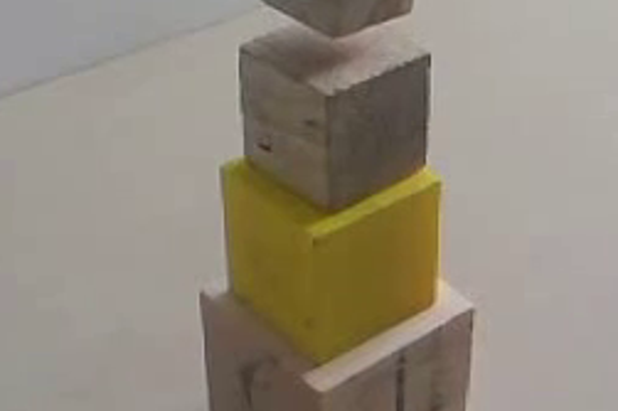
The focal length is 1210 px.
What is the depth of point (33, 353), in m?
0.576
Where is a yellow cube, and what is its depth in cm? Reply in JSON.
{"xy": [336, 279], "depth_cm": 43.3}
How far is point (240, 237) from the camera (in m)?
0.461
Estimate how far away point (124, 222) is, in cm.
66.1
